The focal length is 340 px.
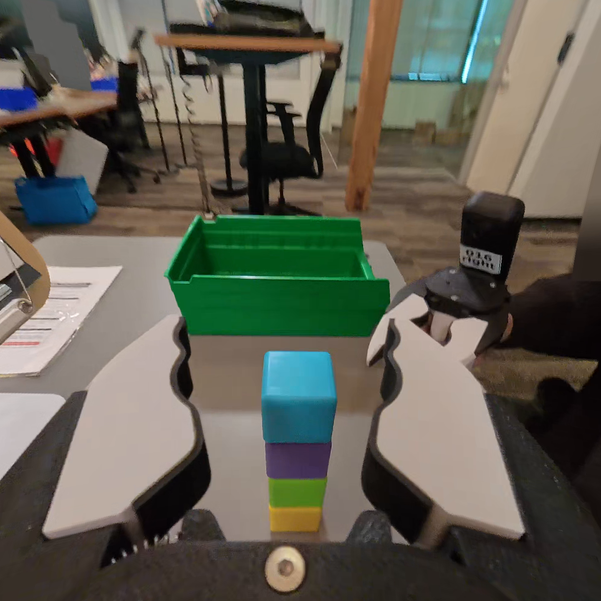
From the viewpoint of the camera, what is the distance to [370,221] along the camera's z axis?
2932 millimetres

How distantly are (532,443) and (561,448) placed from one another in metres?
0.38

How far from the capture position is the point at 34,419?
34.0cm

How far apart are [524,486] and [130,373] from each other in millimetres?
97

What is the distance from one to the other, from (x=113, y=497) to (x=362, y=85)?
316.9 centimetres

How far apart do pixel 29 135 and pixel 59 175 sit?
0.67 meters

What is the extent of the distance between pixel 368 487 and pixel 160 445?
0.155ft

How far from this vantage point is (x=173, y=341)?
105 millimetres

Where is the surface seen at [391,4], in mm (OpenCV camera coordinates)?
(571, -1849, 2436)

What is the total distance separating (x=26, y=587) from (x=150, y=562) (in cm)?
2.0

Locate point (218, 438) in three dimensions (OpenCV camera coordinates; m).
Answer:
(-0.087, 0.149, 0.336)

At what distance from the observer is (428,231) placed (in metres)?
2.83

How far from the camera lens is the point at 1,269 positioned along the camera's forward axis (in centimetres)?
28.6

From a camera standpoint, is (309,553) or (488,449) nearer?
(309,553)

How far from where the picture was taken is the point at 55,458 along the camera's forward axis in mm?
65

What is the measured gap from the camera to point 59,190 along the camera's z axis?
249.8 cm

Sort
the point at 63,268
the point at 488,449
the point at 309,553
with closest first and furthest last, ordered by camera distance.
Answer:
the point at 309,553
the point at 488,449
the point at 63,268

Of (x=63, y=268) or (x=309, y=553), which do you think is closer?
(x=309, y=553)

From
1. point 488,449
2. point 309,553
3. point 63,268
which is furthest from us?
point 63,268

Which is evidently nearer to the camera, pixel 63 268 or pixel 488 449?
pixel 488 449

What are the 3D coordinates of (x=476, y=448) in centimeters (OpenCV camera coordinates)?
(3.8, 3.3, 7.0)

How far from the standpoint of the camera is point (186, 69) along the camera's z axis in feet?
5.72

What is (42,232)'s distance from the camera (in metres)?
2.50
